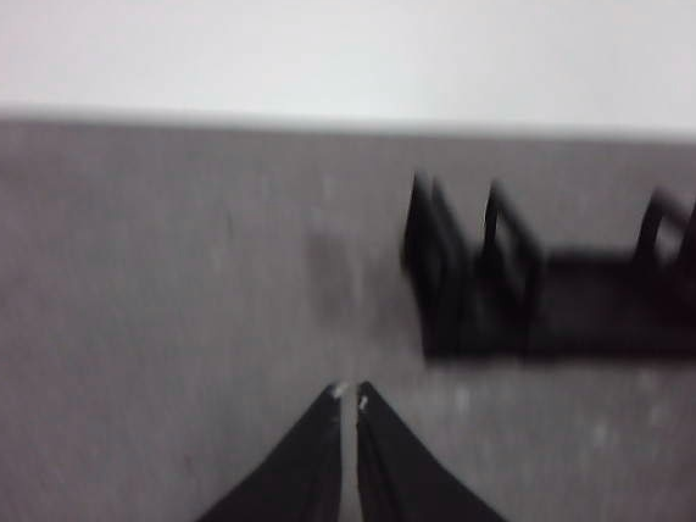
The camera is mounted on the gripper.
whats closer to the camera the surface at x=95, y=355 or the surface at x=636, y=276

the surface at x=95, y=355

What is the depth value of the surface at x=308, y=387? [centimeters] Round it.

approx. 32 cm

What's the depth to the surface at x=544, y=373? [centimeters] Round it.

approx. 34 cm

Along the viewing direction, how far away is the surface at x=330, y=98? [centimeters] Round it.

approx. 72 cm

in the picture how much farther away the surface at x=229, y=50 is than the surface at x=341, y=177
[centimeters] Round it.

approx. 10 cm

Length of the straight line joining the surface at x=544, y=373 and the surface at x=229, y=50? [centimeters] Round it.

approx. 54 cm

